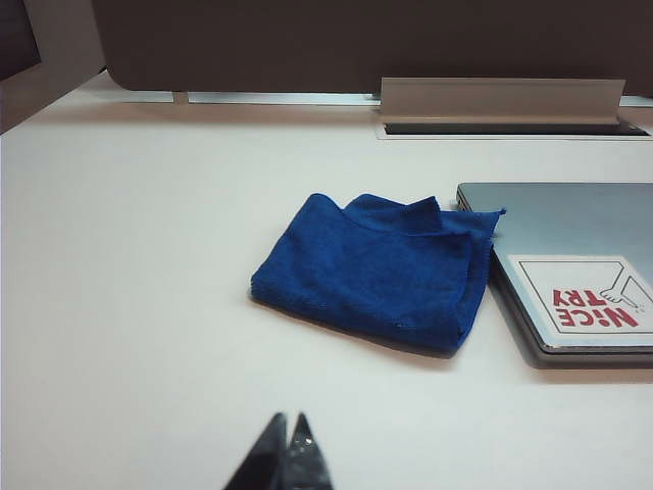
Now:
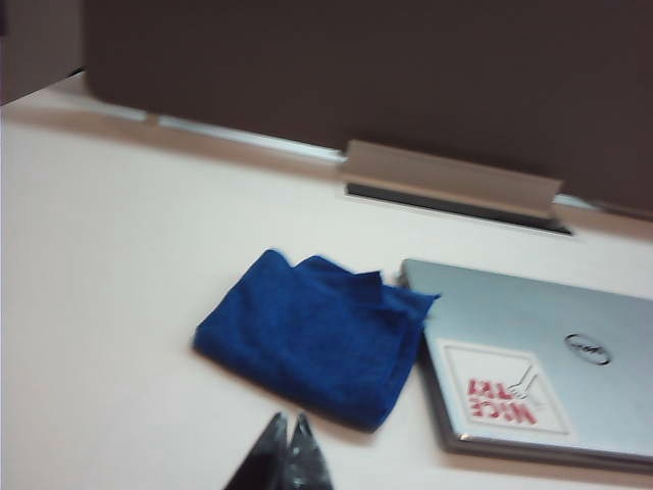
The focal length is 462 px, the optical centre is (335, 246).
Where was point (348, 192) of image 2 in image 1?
[387, 133]
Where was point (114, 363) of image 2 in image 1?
[176, 322]
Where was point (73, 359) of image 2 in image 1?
[136, 323]
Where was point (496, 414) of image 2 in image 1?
[589, 322]
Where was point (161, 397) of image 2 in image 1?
[226, 348]
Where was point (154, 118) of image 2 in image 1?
[182, 97]
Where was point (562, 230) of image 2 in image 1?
[637, 133]
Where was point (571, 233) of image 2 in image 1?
[648, 134]
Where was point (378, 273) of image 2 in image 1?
[433, 198]
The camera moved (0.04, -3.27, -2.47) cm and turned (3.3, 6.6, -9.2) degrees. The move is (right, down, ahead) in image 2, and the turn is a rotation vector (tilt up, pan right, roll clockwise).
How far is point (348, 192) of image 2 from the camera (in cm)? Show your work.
In image 1: (387, 133)
Lens distortion: small
With the camera's turn undone = (387, 133) rotated by (-3.3, -6.6, 9.2) degrees = (348, 167)
Shift in y = 167 - 192 = -25 px
Pixels from centre = 167 - 246 = -79 px
Depth = (focal length × move down - pixels from centre × move ahead) / shift = (462 × (-3.27) - (-79) × (-2.47)) / (-25) = (-1510.74 - 195.13) / (-25) = -1705.87 / (-25) = 68.2 cm
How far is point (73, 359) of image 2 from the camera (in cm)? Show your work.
In image 1: (136, 323)
Lens distortion: small
With the camera's turn undone = (136, 323) rotated by (-3.3, -6.6, 9.2) degrees = (54, 316)
Shift in y = 316 - 359 = -43 px
Pixels from centre = 316 - 246 = 70 px
Depth = (focal length × move down - pixels from centre × move ahead) / shift = (462 × (-3.27) - 70 × (-2.47)) / (-43) = (-1510.74 - (-172.9)) / (-43) = -1337.84 / (-43) = 31.1 cm
